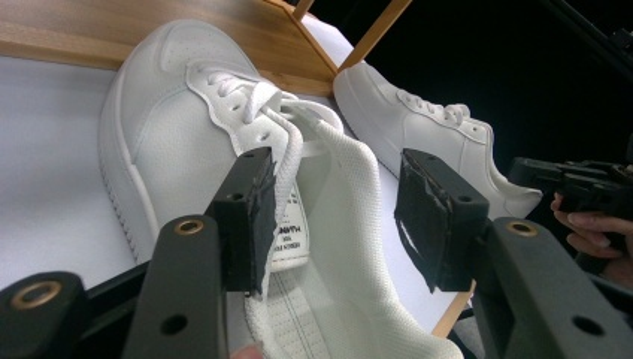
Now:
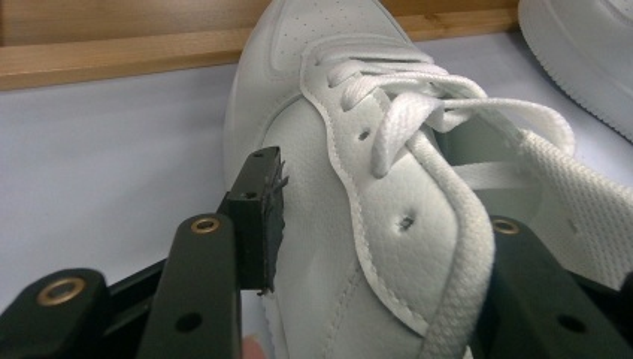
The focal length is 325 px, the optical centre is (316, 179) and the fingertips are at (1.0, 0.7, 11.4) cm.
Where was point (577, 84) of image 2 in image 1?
[366, 137]
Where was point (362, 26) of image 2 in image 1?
[229, 59]
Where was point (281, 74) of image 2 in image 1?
[169, 74]
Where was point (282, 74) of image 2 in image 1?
[170, 74]
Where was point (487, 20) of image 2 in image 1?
[314, 86]
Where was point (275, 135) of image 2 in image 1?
[163, 113]
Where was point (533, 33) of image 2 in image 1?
[342, 101]
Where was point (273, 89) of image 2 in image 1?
[162, 82]
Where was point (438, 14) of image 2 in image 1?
[282, 74]
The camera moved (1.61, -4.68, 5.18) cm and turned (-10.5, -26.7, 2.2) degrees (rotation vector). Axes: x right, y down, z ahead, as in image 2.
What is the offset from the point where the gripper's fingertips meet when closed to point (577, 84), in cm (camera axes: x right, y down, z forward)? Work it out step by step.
Match in image 1: (366, 137)
Lens distortion: small
Without the rotation = (366, 137) rotated by (10.5, 26.7, -2.2) degrees = (552, 51)
Parallax in y = 51 - 84 = -33 px
Pixels from centre = 51 - 179 = -128 px
Depth = (focal length * move down - pixels from centre * move ahead) / parallax = (325 * (-4.68) - (-128) * 5.18) / (-33) = (-1521 - (-663.04)) / (-33) = -857.96 / (-33) = 26.0 cm
Right of the camera: about 21.1 cm
Down from the camera: about -7.7 cm
From the fingertips = (right, down, depth) - fingertips = (21.1, -7.7, 26.0) - (1.0, 0.7, 11.4) = (20.1, -8.4, 14.6) cm
Between the fingers? no
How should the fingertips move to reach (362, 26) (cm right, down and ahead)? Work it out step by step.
Match in image 1: (229, 59)
Lens distortion: small
Without the rotation = (229, 59) rotated by (10.5, 26.7, -2.2) degrees = (377, -11)
Parallax in y = -11 - 26 = -37 px
Pixels from centre = -11 - 179 = -190 px
Depth = (focal length * move down - pixels from centre * move ahead) / parallax = (325 * (-4.68) - (-190) * 5.18) / (-37) = (-1521 - (-984.2)) / (-37) = -536.8 / (-37) = 14.5 cm
Right of the camera = (x - centre x) * depth / focal length = (362 - 316) * 14.5 / 325 = 2.1 cm
Down from the camera = (y - centre y) * depth / focal length = (26 - 179) * 14.5 / 325 = -6.8 cm
From the fingertips = (right, down, depth) - fingertips = (2.1, -6.8, 14.5) - (1.0, 0.7, 11.4) = (1.1, -7.5, 3.1) cm
Between the fingers? no
